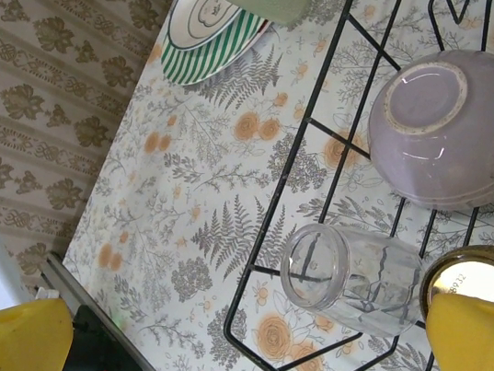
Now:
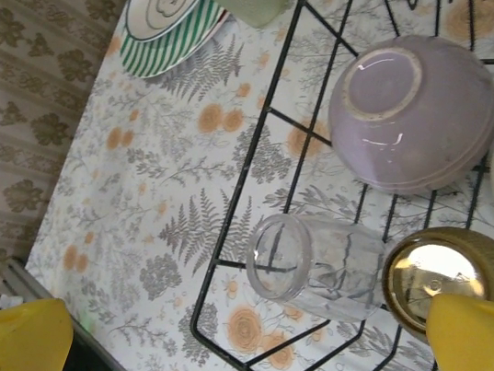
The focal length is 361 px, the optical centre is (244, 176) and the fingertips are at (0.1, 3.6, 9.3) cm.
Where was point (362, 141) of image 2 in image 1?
[403, 154]
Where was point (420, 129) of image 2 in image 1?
[464, 144]
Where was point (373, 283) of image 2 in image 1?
[408, 298]
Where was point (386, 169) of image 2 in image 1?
[426, 184]
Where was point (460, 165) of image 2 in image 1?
out of view
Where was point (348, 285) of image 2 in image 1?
[382, 299]
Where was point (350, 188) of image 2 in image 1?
[387, 201]
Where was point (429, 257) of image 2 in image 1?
[470, 274]
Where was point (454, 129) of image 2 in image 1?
out of view
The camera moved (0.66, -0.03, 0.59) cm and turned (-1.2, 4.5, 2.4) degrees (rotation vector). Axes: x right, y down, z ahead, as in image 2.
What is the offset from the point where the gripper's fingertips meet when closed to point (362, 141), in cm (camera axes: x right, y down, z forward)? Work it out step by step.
Match in image 1: (403, 154)
Lens distortion: small
With the camera's turn undone = (403, 154) rotated by (1.2, -4.5, -2.4) degrees = (369, 141)
Parallax in x = 369 - 362 = 7 px, too small to triangulate
Depth by eye ≈ 23.2 cm
Right of the camera = (x - centre x) · depth / focal length = (362 - 244) · 23.2 / 361 = 7.6 cm
Down from the camera = (y - centre y) · depth / focal length = (141 - 176) · 23.2 / 361 = -2.2 cm
From the fingertips = (right, down, depth) - fingertips = (7.6, -2.2, 23.2) - (0.1, 3.6, 9.3) = (7.5, -5.8, 13.9) cm
Between the fingers? no
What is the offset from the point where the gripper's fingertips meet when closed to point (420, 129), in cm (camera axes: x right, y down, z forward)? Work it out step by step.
Match in image 1: (464, 144)
Lens distortion: small
With the camera's turn undone = (464, 144) rotated by (1.2, -4.5, -2.4) degrees = (426, 130)
Parallax in x = 426 - 420 = 6 px, too small to triangulate
Depth by eye ≈ 21.3 cm
Right of the camera = (x - centre x) · depth / focal length = (420 - 244) · 21.3 / 361 = 10.4 cm
Down from the camera = (y - centre y) · depth / focal length = (129 - 176) · 21.3 / 361 = -2.8 cm
From the fingertips = (right, down, depth) - fingertips = (10.4, -2.8, 21.3) - (0.1, 3.6, 9.3) = (10.3, -6.4, 12.0) cm
Between the fingers? no
